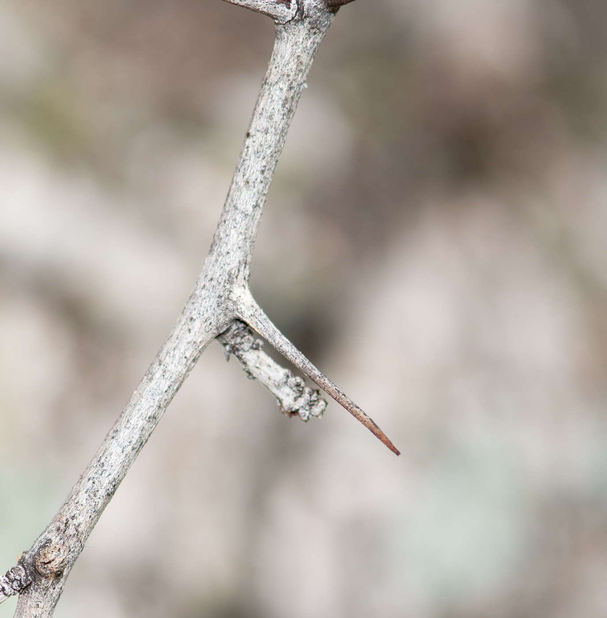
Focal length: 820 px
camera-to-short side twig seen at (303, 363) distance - 0.084 m
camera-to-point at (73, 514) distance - 0.085 m
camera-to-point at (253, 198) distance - 0.090 m
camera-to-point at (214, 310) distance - 0.090 m
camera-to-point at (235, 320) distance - 0.092 m
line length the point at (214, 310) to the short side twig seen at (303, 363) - 0.013 m
